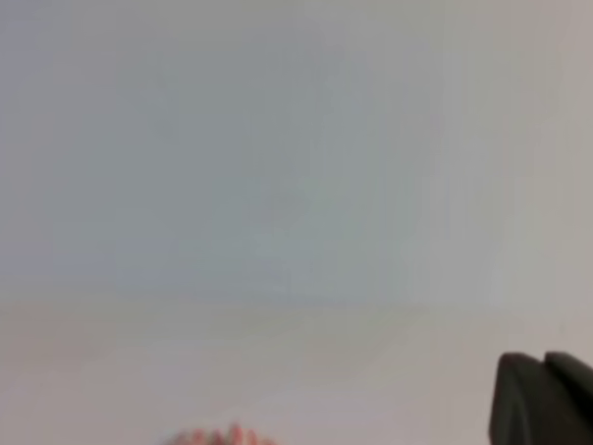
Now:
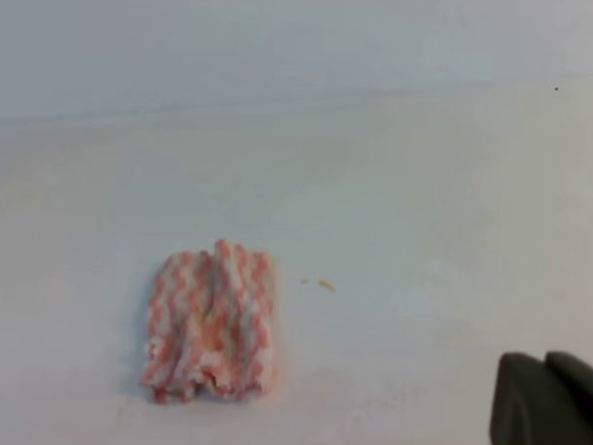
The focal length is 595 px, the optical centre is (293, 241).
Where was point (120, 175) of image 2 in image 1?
[145, 343]
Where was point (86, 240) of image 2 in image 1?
[104, 404]
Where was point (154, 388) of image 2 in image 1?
out of view
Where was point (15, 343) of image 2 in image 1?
out of view
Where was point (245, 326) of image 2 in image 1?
out of view
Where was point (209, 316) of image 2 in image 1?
out of view
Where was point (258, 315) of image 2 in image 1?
out of view
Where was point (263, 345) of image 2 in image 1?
out of view
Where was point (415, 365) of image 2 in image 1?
out of view
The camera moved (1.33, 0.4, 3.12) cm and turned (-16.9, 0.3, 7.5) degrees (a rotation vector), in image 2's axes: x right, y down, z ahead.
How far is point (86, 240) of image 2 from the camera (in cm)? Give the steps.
Same point in image 1: (104, 404)
Lens distortion: small
With the camera's turn undone = (104, 404) rotated by (16.9, -0.3, -7.5) degrees = (119, 248)
Parallax in x = 119 - 86 = 33 px
Pixels from centre = 119 - 293 = -174 px
Depth = (focal length · move right - pixels from centre · move ahead) / parallax = (595 · 1.33 - (-174) · 3.12) / 33 = (791.35 - (-542.88)) / 33 = 1334.23 / 33 = 40.4 cm
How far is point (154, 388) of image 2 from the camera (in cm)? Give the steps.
Same point in image 1: out of view, so can't triangulate
Estimated depth ≈ 29.8 cm
